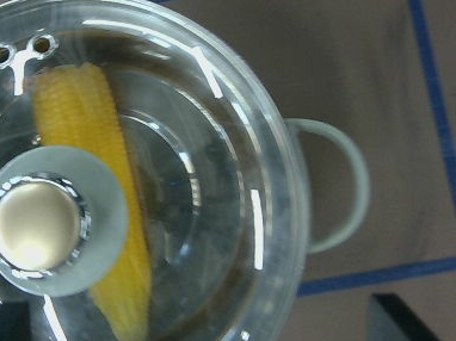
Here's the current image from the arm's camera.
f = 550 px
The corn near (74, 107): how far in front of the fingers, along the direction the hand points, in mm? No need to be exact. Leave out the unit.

172

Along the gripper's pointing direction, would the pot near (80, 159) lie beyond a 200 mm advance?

No

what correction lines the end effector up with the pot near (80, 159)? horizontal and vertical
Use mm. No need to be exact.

left: 46 / up: 24

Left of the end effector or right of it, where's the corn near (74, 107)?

left

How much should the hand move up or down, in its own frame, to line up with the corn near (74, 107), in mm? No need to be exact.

up: 41

